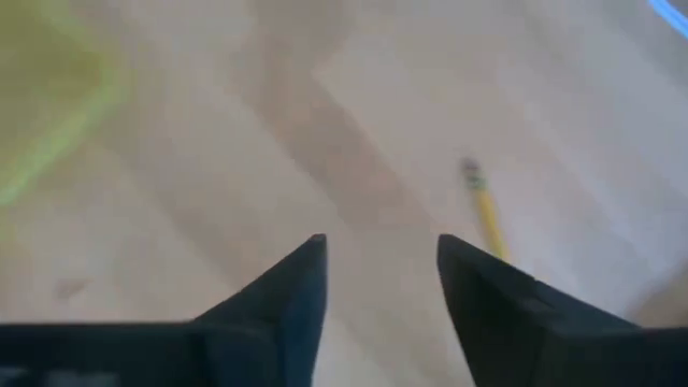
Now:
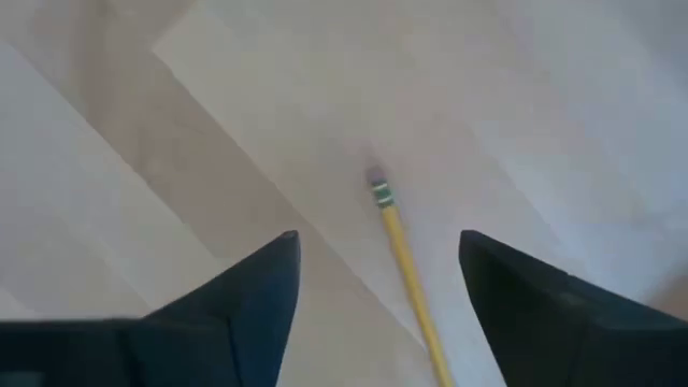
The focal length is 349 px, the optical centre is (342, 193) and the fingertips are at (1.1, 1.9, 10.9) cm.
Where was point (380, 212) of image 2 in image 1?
[474, 193]
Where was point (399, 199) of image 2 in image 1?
[490, 185]
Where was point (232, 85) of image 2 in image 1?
[373, 101]
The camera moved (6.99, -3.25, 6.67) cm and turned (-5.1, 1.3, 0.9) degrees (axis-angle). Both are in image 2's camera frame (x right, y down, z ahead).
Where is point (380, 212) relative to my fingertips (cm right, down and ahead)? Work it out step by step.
In image 1: (474, 193)
Lens distortion: small
Without the rotation = (474, 193) rotated by (5.1, -1.3, -0.9) degrees = (465, 160)
Parallax in x = 465 - 380 = 85 px
Pixels from centre = 465 - 342 = 123 px
Depth = (focal length * move right - pixels from centre * move ahead) / parallax = (349 * 6.99 - 123 * 6.67) / 85 = (2439.51 - 820.41) / 85 = 1619.1 / 85 = 19.0 cm
Right of the camera = (x - centre x) * depth / focal length = (380 - 342) * 19.0 / 349 = 2.1 cm
Down from the camera = (y - centre y) * depth / focal length = (212 - 193) * 19.0 / 349 = 1.0 cm
From the fingertips = (right, down, depth) - fingertips = (2.1, 1.0, 19.0) - (1.1, 1.9, 10.9) = (1.0, -0.9, 8.1) cm
Would the fingertips close on that exact spot? no
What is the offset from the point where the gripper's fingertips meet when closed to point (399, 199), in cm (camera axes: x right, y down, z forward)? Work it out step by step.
In image 1: (490, 185)
Lens distortion: small
Without the rotation = (490, 185) rotated by (5.1, -1.3, -0.9) degrees = (481, 152)
Parallax in x = 481 - 399 = 82 px
Pixels from centre = 481 - 342 = 139 px
Depth = (focal length * move right - pixels from centre * move ahead) / parallax = (349 * 6.99 - 139 * 6.67) / 82 = (2439.51 - 927.13) / 82 = 1512.38 / 82 = 18.4 cm
Right of the camera = (x - centre x) * depth / focal length = (399 - 342) * 18.4 / 349 = 3.0 cm
Down from the camera = (y - centre y) * depth / focal length = (199 - 193) * 18.4 / 349 = 0.3 cm
From the fingertips = (right, down, depth) - fingertips = (3.0, 0.3, 18.4) - (1.1, 1.9, 10.9) = (1.9, -1.6, 7.5) cm
Would the fingertips close on that exact spot? no
